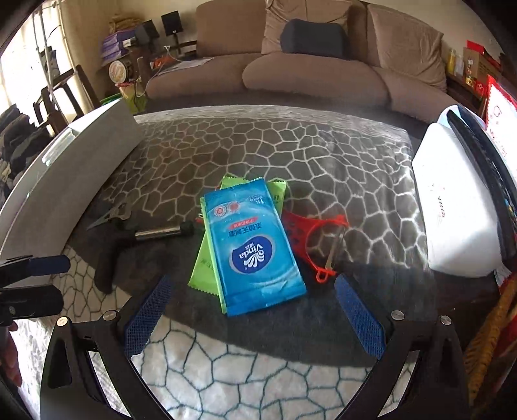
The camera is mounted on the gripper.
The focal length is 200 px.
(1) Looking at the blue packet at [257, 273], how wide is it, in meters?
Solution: About 0.068 m, judging by the image.
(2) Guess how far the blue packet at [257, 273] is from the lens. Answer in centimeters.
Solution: 15.6 cm, roughly.
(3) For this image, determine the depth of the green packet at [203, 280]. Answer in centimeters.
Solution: I'd say 16.5 cm.
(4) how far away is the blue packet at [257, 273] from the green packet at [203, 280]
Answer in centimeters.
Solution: Estimated: 4.9 cm.
